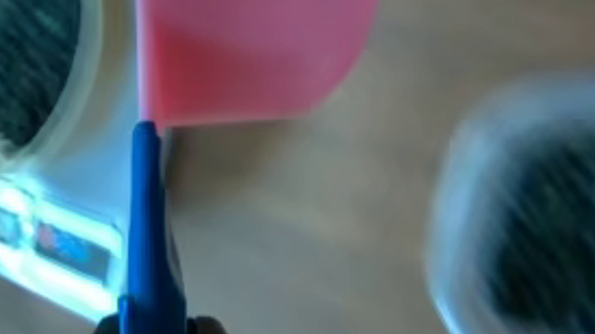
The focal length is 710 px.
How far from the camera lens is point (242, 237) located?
1.320ft

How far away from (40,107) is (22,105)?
0.042ft

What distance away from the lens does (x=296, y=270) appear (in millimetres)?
390

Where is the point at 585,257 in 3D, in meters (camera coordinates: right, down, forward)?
(0.113, 0.035, 0.315)

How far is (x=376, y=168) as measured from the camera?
37.6cm

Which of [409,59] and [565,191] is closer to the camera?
[565,191]

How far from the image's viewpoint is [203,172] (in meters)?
0.41

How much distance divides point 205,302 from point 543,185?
0.630 ft

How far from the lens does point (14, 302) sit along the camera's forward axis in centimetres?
46.1

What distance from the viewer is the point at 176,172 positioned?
1.372ft

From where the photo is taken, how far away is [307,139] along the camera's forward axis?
1.279ft

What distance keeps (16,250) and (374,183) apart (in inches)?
9.14

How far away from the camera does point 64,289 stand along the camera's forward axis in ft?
1.39

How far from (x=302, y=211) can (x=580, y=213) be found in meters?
0.13

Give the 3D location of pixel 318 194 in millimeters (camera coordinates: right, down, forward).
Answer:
(9, 14, 387)

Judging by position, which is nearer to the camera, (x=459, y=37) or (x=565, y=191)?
(x=565, y=191)

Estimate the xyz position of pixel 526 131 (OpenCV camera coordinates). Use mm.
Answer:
(86, -15, 291)

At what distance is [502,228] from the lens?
0.32 m

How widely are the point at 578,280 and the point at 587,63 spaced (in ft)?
0.32

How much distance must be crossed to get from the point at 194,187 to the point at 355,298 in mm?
109
